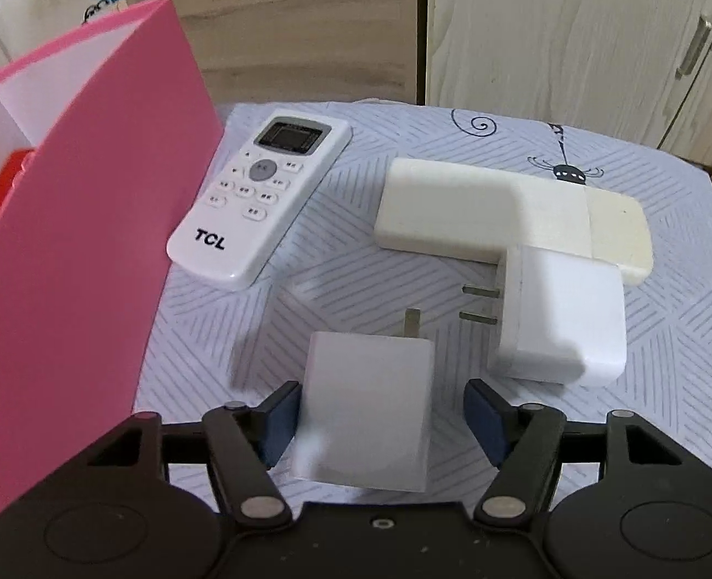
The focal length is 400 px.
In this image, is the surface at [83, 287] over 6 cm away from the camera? Yes
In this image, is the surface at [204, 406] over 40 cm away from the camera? No
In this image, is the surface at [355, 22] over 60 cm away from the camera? No
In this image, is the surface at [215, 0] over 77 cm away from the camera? No
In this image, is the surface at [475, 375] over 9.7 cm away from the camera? Yes
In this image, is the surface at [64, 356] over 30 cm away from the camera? No
